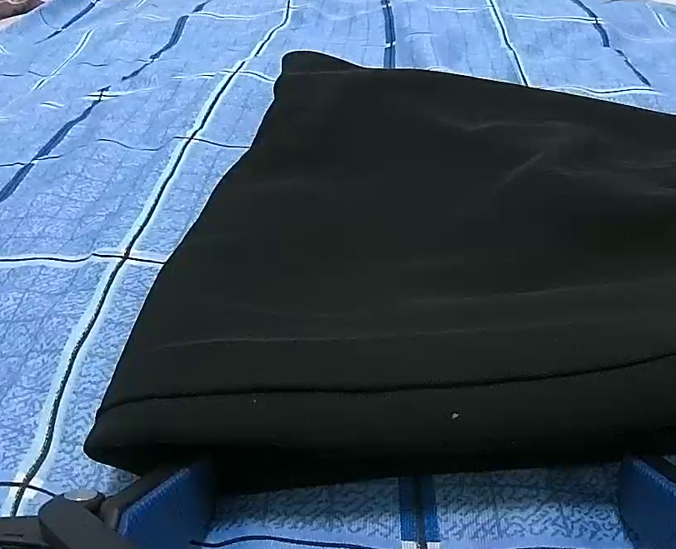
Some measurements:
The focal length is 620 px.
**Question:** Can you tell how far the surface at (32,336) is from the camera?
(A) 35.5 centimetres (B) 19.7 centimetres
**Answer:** (B)

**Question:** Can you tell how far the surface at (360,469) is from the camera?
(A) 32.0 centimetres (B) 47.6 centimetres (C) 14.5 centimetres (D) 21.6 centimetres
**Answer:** (C)

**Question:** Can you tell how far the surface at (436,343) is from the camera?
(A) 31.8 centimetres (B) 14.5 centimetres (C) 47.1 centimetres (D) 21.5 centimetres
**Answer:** (B)

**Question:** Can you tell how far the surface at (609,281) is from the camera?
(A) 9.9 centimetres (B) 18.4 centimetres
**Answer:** (B)

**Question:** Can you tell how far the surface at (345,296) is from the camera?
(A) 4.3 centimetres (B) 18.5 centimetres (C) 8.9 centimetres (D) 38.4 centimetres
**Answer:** (B)

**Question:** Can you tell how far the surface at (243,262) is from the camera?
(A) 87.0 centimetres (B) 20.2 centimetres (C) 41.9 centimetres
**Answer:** (B)

